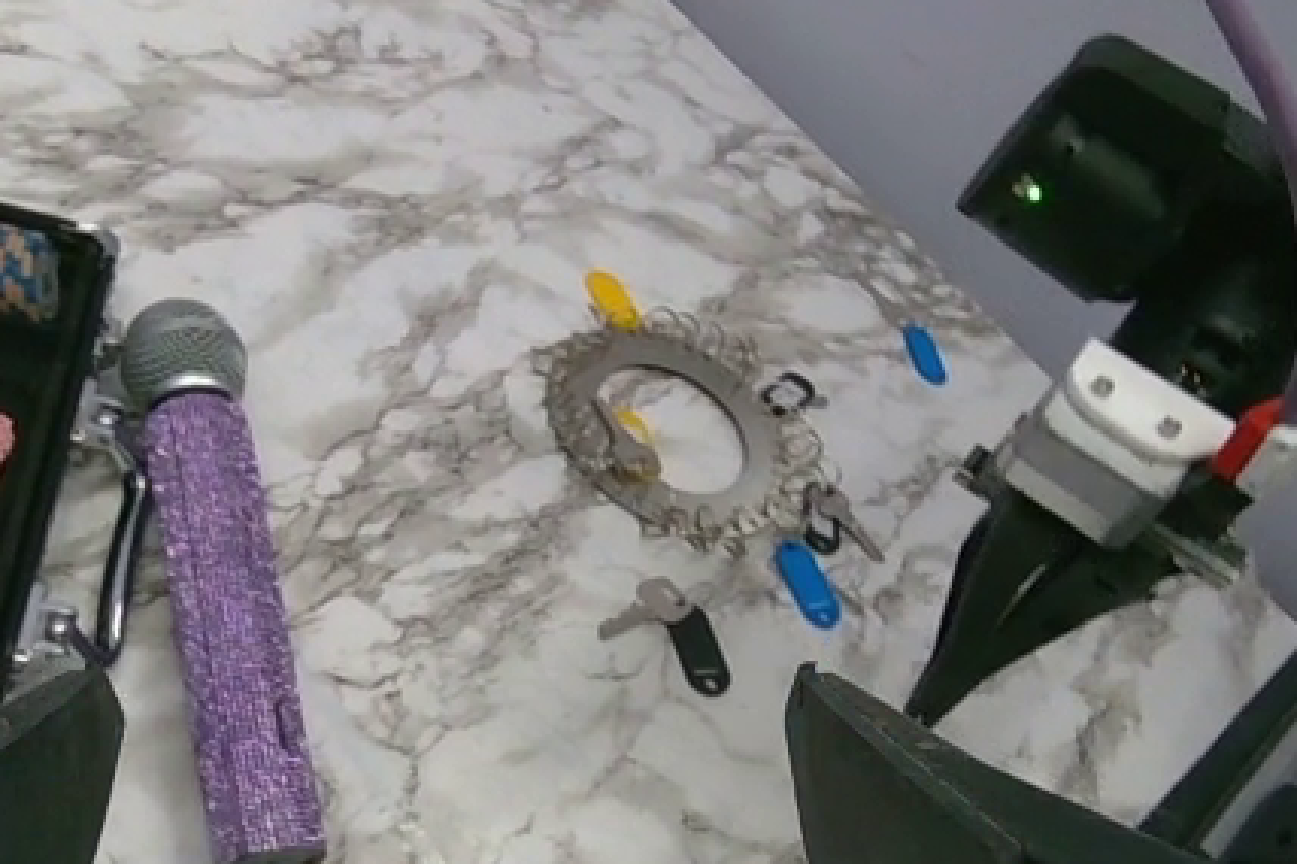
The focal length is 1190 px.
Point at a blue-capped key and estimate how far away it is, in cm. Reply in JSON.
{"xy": [810, 586], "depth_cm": 57.9}
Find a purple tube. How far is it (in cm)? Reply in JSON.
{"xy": [225, 641], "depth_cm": 40.7}
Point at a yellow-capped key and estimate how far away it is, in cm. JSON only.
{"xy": [610, 301], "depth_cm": 66.0}
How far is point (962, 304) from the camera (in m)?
0.81
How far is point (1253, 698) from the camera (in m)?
0.67
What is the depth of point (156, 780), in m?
0.41
